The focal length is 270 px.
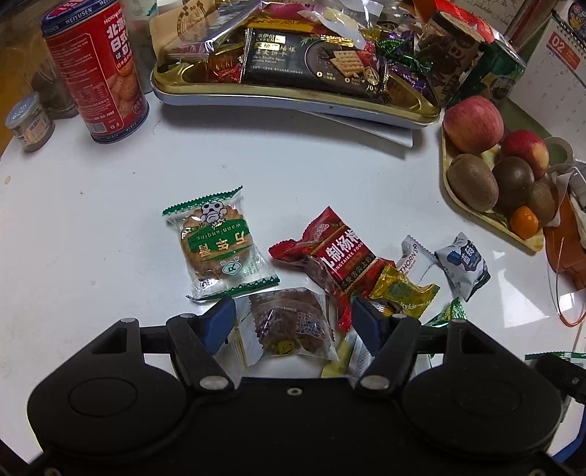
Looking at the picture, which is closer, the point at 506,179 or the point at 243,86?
the point at 243,86

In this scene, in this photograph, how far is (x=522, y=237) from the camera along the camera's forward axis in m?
0.240

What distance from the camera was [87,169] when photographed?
0.210 metres

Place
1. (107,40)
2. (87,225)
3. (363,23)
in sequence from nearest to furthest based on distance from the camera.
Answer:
1. (107,40)
2. (87,225)
3. (363,23)

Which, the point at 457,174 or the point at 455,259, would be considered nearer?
the point at 455,259

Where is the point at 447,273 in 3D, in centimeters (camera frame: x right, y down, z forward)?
(13.9, 3.2, 22.0)

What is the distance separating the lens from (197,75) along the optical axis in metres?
0.202

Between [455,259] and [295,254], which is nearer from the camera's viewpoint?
[295,254]

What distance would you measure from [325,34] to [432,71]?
0.159 m

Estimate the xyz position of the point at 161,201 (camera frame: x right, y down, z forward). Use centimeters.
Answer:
(-11.3, -3.2, 21.0)

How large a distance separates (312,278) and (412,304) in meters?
0.078

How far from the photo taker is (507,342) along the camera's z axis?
209 mm

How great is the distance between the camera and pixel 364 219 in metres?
0.232

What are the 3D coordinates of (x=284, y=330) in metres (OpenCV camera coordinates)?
(-0.007, 0.054, 0.153)

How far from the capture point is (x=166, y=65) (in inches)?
7.89

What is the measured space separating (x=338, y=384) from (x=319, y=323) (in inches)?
3.84

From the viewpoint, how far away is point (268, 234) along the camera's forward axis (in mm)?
214

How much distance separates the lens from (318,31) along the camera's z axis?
21.3 cm

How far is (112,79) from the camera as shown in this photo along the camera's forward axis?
16.7cm

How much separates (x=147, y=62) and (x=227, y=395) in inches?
11.75

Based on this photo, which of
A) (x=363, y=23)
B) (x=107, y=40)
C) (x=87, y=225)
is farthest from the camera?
(x=363, y=23)

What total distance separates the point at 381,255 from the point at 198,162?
0.593ft

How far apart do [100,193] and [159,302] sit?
12.2cm
